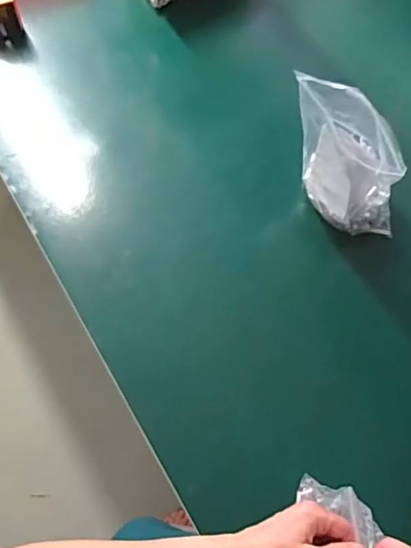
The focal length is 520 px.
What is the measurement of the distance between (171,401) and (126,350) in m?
0.090

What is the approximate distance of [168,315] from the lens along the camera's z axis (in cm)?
67.0

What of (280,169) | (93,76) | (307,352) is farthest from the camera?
(93,76)

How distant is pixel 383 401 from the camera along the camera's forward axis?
0.654 meters

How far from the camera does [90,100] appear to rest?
843 mm

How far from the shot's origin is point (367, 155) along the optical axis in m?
0.592

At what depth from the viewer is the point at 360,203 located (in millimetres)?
680

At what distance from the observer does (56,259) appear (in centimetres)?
71.1

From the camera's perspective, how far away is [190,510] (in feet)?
1.872

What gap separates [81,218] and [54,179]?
76 millimetres

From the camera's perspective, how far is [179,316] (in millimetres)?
670

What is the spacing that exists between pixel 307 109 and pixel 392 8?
1.652 ft

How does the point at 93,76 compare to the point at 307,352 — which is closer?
the point at 307,352

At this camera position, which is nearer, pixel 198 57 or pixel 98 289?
pixel 98 289

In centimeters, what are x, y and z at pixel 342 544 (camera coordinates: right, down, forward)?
(11.3, 22.8, 42.3)

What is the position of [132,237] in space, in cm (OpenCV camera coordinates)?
(-10.5, -4.8, 72.1)

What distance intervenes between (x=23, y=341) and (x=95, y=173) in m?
0.927

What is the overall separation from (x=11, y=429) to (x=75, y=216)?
96.9 cm

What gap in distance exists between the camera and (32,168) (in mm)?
763

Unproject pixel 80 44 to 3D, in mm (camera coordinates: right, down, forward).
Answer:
(-218, -389, 902)

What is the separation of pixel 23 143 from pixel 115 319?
0.321 m

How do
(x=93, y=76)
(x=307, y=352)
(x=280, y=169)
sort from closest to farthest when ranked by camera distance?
(x=307, y=352)
(x=280, y=169)
(x=93, y=76)
